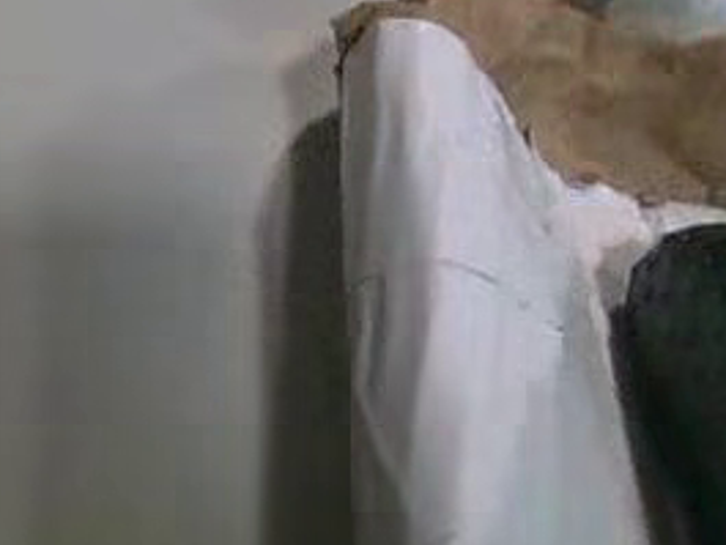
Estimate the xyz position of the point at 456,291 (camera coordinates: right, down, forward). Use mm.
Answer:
(7, 1, 86)

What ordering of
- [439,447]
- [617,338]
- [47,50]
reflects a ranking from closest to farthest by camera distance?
[439,447]
[617,338]
[47,50]

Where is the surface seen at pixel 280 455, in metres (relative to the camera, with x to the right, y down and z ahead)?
(-0.008, 0.017, 0.106)

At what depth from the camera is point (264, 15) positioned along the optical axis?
138mm

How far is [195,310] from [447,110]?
0.111 ft

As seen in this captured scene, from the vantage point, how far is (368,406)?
8.2 centimetres

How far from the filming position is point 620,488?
0.091 meters

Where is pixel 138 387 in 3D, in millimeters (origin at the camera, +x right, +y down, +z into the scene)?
(-22, 11, 107)

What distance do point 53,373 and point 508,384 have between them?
4.5 cm

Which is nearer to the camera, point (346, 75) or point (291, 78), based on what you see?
point (346, 75)

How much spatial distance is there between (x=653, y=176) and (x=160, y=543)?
0.199ft

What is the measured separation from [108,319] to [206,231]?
1.5cm

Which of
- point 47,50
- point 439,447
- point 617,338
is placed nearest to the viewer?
point 439,447

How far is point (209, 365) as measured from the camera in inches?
4.33

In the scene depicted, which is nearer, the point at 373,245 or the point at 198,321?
the point at 373,245

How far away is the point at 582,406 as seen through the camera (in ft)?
0.305

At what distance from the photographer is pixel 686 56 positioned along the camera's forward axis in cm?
12.2

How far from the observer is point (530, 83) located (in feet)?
0.395

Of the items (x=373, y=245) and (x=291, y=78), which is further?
(x=291, y=78)

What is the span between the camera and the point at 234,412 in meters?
0.107

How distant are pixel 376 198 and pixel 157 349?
0.102 ft

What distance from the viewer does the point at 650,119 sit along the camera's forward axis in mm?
121
